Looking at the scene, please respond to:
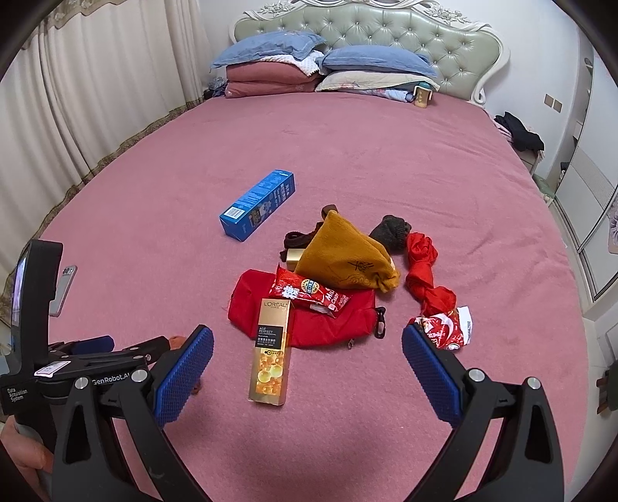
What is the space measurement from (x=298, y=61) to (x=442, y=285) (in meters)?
1.313

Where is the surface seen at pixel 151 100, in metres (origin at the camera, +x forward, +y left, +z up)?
(1.188, 1.174, 1.195)

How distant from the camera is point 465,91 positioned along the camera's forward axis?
1.024 m

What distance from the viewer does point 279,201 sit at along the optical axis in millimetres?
451

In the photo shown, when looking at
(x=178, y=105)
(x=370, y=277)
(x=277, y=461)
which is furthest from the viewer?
(x=178, y=105)

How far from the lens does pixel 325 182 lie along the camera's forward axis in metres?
0.499

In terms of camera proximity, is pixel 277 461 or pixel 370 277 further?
pixel 370 277

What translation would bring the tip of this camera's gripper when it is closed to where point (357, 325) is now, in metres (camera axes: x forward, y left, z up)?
(0.130, -0.056, -0.038)

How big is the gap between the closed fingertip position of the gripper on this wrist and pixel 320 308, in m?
0.172

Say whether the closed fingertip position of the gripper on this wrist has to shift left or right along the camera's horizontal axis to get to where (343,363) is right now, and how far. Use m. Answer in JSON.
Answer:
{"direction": "right", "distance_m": 0.043}

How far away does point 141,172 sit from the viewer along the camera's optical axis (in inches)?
26.03

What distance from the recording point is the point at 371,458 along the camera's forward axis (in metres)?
0.190

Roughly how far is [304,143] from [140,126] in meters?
1.494

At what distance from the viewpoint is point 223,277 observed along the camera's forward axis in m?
0.358

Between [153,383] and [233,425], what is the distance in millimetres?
224

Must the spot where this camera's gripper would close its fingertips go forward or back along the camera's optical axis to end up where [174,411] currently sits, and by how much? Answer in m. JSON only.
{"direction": "back", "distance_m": 0.064}

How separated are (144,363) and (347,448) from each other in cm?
22.6

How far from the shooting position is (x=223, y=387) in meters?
0.254

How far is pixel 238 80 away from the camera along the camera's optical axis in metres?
1.136

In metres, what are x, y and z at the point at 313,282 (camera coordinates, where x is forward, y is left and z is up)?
(0.308, -0.007, -0.029)

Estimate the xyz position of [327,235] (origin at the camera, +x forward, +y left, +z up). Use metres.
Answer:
(0.269, -0.023, 0.027)

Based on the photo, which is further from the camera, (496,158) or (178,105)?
(178,105)

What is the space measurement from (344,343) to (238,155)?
1.923 ft

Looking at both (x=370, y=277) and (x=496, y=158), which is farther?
(x=496, y=158)

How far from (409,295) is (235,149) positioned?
0.634 metres

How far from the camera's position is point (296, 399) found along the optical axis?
0.799 feet

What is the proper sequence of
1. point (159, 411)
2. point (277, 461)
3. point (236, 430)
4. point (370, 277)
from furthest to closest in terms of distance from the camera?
1. point (370, 277)
2. point (236, 430)
3. point (277, 461)
4. point (159, 411)
